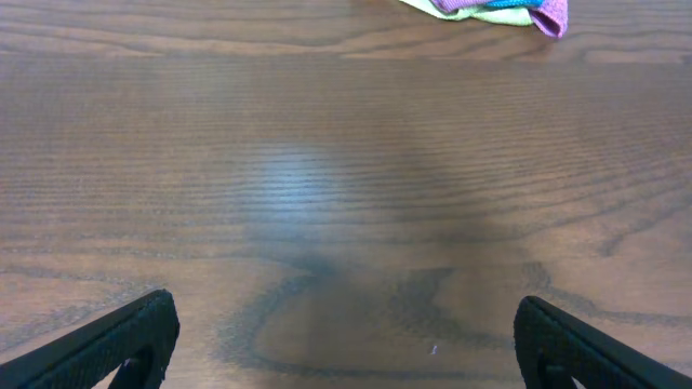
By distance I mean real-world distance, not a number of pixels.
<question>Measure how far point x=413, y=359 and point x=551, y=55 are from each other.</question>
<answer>288 mm</answer>
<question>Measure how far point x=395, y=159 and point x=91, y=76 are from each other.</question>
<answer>227 mm</answer>
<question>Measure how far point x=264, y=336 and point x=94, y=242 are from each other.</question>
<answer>108 mm</answer>
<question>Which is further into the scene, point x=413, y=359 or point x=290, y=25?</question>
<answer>Point x=290, y=25</answer>
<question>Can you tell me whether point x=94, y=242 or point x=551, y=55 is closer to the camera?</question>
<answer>Point x=94, y=242</answer>
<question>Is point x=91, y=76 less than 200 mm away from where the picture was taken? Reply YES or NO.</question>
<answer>NO</answer>
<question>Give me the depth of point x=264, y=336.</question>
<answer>173 mm</answer>
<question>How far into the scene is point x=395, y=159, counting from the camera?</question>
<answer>235 mm</answer>
